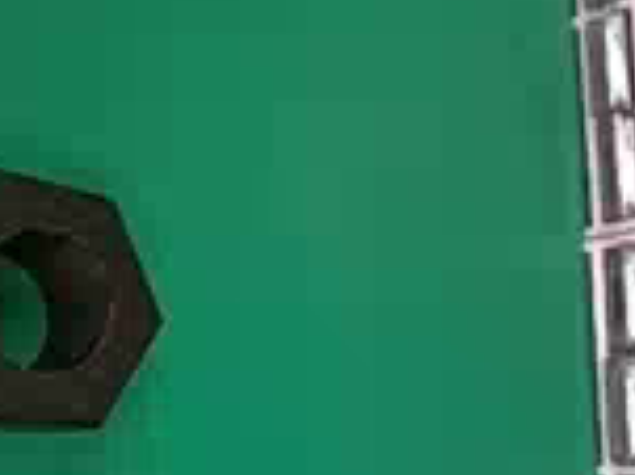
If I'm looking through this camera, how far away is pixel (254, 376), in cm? 43.3
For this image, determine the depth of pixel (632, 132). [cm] 64.6
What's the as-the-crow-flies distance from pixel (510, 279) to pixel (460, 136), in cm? 9.8
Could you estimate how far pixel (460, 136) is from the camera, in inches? 22.7
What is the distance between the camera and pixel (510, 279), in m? 0.592
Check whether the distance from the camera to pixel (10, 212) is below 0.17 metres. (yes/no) No.
